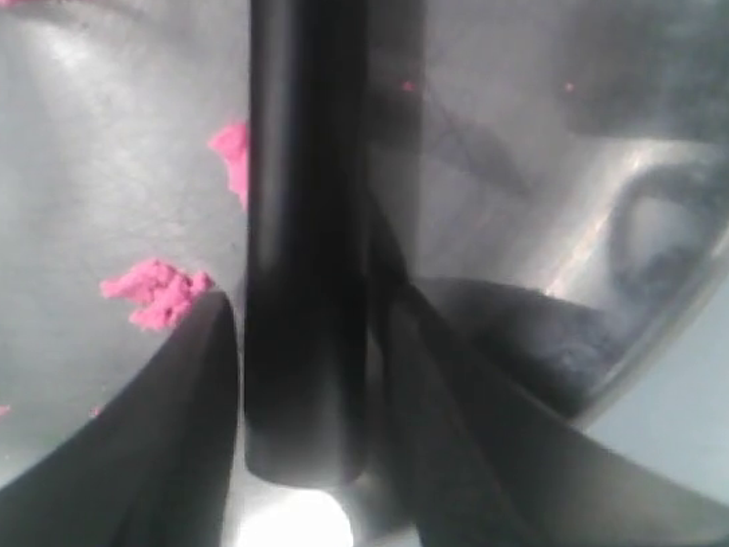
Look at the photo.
Distance from the end of the fingers to the knife handle at (305, 179), please. A rough figure will do.
Answer: 0.04 m
